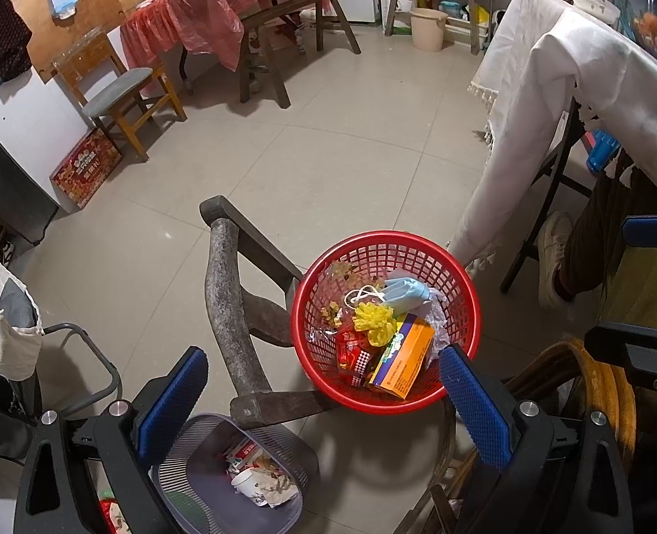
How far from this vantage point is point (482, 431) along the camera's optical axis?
0.065 metres

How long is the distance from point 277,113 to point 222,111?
351 millimetres

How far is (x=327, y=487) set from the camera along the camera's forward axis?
512mm

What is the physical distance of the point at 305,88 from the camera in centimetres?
125.3

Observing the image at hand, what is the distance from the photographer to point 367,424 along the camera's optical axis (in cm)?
57.5

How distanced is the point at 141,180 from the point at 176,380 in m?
1.403

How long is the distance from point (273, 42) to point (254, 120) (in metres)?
0.963

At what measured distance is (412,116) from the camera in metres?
1.053

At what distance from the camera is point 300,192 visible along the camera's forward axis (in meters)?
0.916

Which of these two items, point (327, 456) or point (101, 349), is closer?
point (327, 456)

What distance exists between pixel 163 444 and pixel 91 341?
107.7cm

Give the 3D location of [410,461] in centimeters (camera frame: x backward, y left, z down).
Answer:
(-51.9, -18.7, 44.0)

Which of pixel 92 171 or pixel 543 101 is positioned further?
pixel 92 171

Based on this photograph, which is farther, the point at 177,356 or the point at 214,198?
the point at 177,356

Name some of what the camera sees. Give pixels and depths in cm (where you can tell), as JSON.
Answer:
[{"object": "grey mesh bin", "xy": [212, 514]}, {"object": "blue face mask", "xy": [407, 291], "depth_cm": 28.9}, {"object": "office chair", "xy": [3, 323]}, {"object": "white cloth", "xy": [570, 91]}, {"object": "orange box", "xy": [405, 356], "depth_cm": 28.6}, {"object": "red mesh basket", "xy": [387, 249]}]

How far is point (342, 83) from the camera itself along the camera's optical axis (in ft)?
4.071

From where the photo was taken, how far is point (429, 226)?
0.801 meters

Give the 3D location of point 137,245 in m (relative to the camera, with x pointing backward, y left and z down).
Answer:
(-0.922, 0.731, -0.082)
